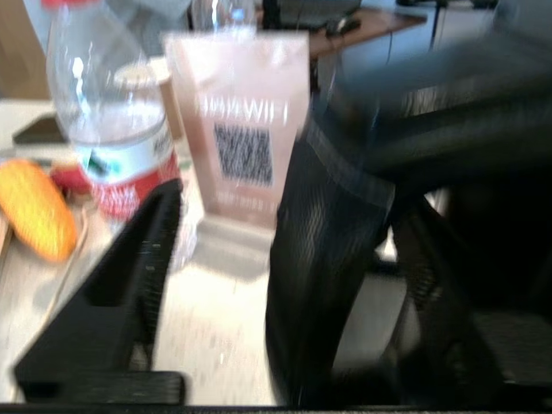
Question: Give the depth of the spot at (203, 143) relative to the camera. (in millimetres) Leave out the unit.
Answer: 286

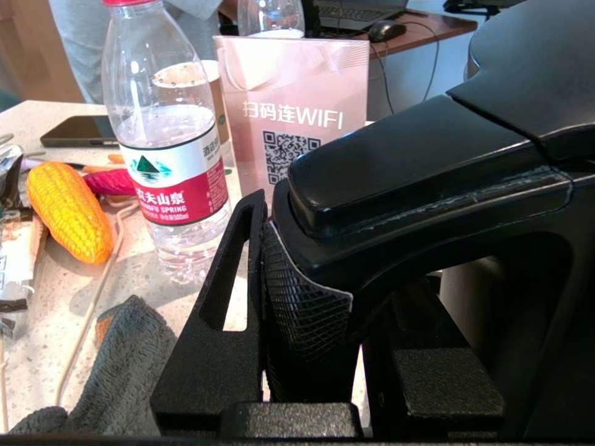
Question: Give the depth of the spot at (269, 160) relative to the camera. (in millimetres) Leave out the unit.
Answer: 298

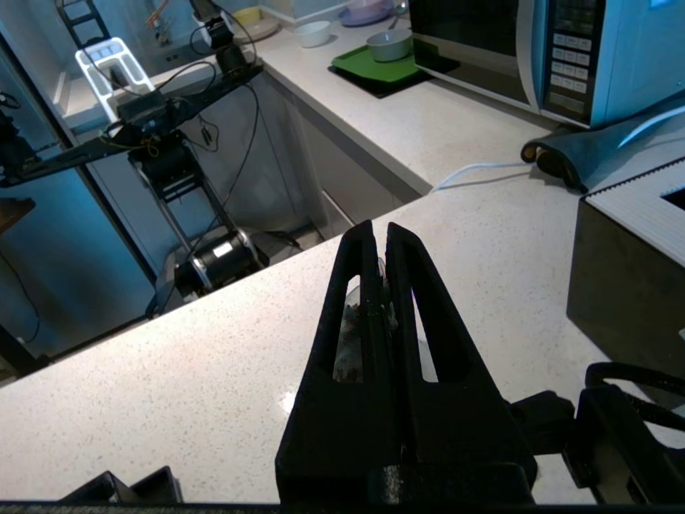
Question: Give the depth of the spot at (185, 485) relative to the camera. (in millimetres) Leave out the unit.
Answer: 448

